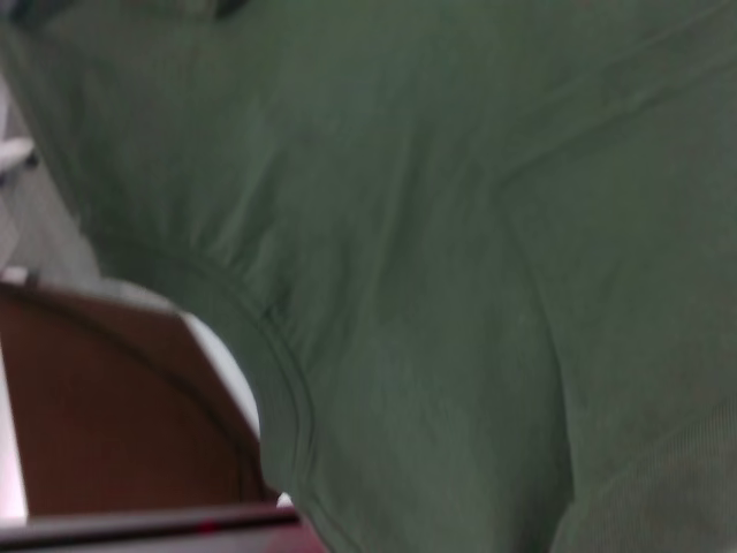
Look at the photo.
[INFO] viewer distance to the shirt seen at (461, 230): 27.1cm.
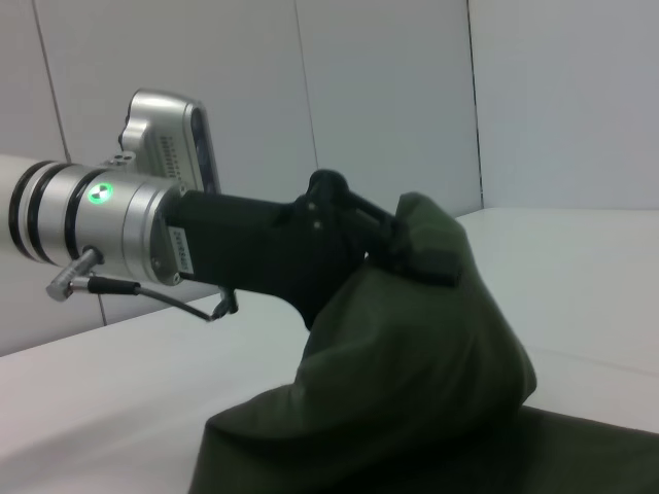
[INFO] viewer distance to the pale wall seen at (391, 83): 111.0cm.
